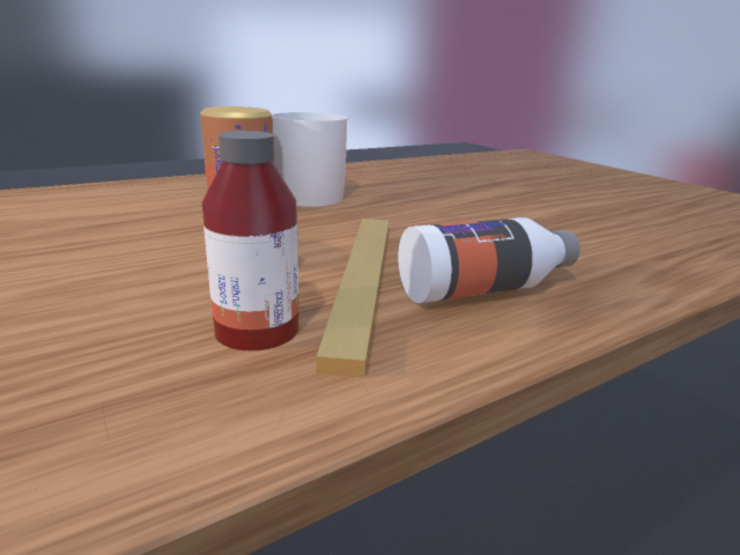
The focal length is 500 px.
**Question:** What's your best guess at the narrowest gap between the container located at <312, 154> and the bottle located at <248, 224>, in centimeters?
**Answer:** ~26 cm

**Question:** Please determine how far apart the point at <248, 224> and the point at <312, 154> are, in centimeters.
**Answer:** ~32 cm

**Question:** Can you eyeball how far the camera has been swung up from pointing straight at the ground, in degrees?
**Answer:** ~66°

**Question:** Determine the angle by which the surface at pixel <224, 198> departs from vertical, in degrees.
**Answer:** ~30°

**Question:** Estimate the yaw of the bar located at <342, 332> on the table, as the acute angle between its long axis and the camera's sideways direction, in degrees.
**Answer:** ~85°

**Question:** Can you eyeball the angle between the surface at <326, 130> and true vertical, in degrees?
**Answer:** ~0°

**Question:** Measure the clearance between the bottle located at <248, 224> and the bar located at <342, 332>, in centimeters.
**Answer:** ~2 cm

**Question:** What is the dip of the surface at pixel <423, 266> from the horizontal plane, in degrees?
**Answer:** ~90°

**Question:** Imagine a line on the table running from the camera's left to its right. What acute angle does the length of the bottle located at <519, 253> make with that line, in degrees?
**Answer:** ~21°

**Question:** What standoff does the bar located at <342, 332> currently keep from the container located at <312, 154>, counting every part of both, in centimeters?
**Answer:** ~9 cm

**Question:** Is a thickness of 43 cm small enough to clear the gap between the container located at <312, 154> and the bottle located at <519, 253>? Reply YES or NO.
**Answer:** NO

